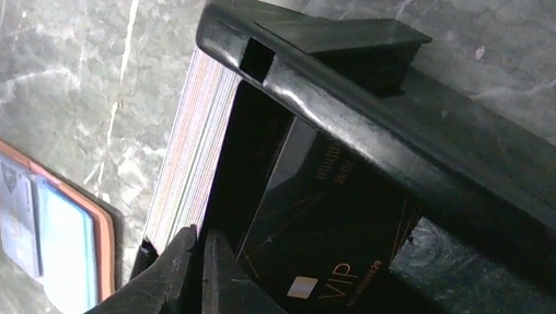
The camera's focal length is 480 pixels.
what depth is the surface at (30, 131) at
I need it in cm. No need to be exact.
32 cm
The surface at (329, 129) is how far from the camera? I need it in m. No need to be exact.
0.10 m
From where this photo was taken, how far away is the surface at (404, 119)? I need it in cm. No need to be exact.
9 cm
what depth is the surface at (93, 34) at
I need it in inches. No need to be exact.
10 in
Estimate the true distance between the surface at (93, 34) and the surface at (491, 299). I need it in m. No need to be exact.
0.22 m
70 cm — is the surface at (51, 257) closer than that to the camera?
Yes
